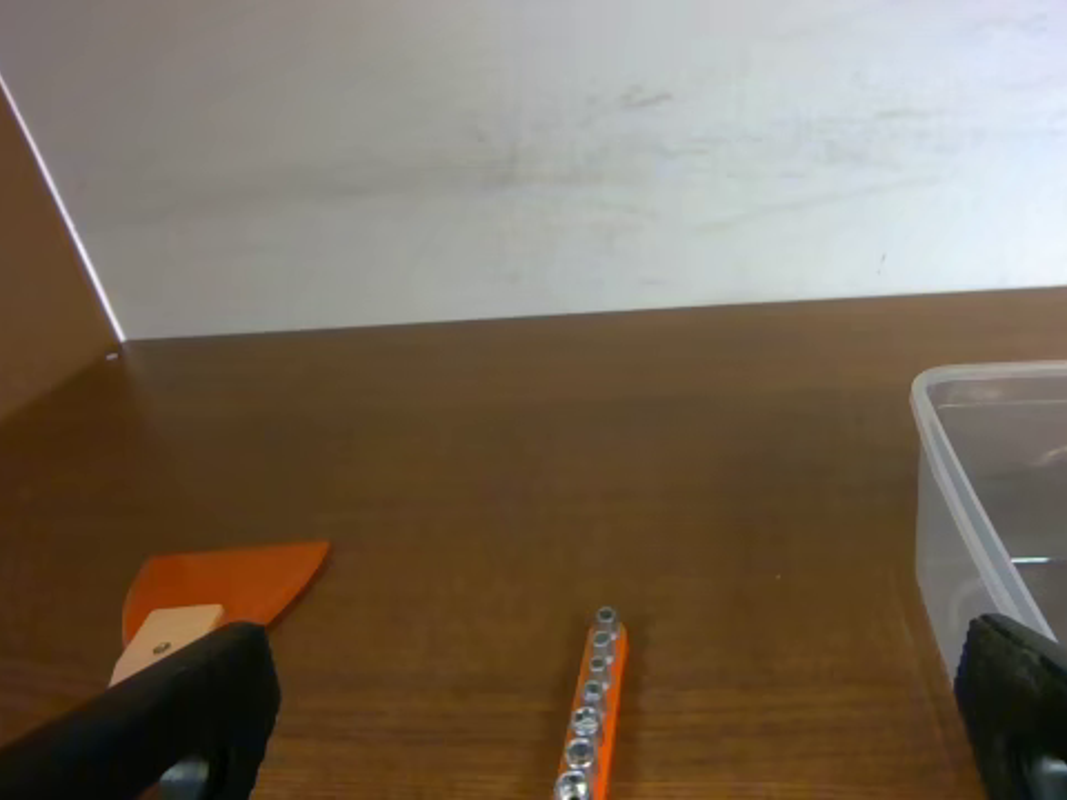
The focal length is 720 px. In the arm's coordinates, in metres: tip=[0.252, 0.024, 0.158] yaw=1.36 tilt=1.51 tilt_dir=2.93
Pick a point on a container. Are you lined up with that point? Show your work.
Container: pixel (956, 523)
Going straight down, the gripper lands: below the picture
Error right in the picture ≈ 0.097 m
Error up in the picture ≈ 0.106 m
Picture right, in the arm's axes = (cos(yaw), sin(yaw)) = (cos(1.36), sin(1.36)) = (0.209, 0.978)
Picture up, in the arm's axes = (-sin(yaw), cos(yaw)) = (-0.978, 0.209)
Move = error right × picture right + error up × picture up = 0.097 × (0.209, 0.978) + 0.106 × (-0.978, 0.209) = (-0.083, 0.117) m
New position = tip + move = (0.252, 0.024) + (-0.083, 0.117) = (0.169, 0.141) m
Distance to move = √((-0.083)² + 0.117²) = 0.143 m
Lined up (within 0.02 m)? 0.143 ≥ 0.02, so no
